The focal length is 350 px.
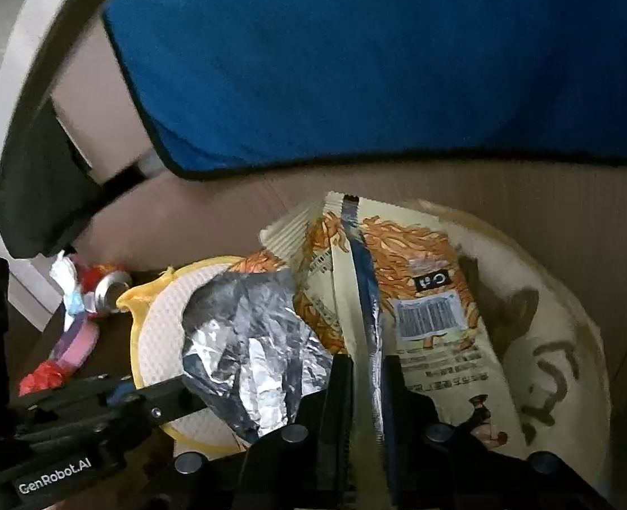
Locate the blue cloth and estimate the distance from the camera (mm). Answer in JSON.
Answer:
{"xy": [395, 24], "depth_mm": 139}

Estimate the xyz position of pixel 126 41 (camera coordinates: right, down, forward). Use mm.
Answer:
(-141, -153, 189)

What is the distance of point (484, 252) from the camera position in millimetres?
174

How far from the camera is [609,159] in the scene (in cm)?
13.7

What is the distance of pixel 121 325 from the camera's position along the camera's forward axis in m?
0.380

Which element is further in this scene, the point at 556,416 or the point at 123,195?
the point at 123,195

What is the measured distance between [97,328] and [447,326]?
0.442 m

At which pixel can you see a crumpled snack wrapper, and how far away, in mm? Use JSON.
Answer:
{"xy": [412, 300], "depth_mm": 138}

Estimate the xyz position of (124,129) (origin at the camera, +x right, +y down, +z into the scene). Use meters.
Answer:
(-0.176, -0.115, 0.269)

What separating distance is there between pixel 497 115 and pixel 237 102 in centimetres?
15.5

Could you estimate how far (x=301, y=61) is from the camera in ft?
0.564

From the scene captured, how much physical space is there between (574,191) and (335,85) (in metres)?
0.158

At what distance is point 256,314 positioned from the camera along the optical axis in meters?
0.136

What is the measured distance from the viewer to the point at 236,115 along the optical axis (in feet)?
0.697

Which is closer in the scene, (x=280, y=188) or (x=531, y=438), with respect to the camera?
(x=531, y=438)

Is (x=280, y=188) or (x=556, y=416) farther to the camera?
(x=280, y=188)

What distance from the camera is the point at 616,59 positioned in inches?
3.83

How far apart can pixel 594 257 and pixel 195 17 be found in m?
0.314

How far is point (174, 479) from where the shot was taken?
0.064 meters
